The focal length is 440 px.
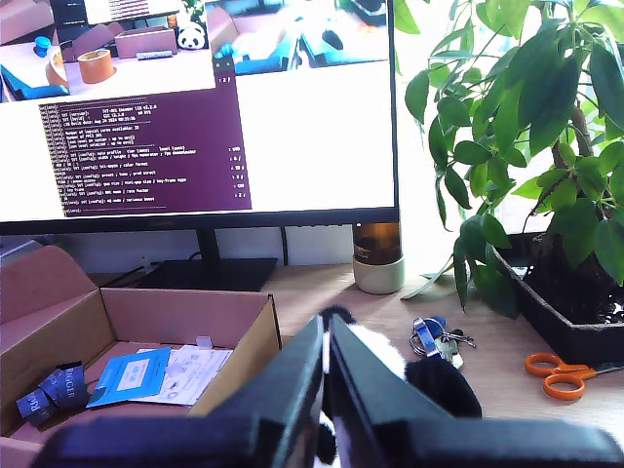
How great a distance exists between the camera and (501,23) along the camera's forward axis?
55.9 centimetres

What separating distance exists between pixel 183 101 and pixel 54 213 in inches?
9.65

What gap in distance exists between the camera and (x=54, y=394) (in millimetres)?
397

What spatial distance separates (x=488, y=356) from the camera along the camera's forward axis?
0.45 m

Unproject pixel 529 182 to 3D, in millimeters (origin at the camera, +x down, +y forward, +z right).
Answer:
(-67, 585, 278)

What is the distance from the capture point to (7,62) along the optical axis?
0.55m

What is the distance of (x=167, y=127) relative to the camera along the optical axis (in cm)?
53.8

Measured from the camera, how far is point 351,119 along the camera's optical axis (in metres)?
0.50

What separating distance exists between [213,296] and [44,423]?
0.18 m

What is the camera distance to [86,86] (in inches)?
21.34

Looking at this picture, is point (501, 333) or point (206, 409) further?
point (501, 333)

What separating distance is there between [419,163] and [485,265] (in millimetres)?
196

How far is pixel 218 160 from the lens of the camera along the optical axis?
21.13 inches

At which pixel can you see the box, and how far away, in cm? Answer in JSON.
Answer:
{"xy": [145, 321], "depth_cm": 50.2}

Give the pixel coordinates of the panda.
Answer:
[390, 366]

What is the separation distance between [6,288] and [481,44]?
25.74 inches

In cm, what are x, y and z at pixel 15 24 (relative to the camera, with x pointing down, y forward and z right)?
(-25.5, 53.8, -36.9)

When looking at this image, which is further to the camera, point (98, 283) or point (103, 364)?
point (98, 283)

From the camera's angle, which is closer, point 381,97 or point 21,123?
point 381,97
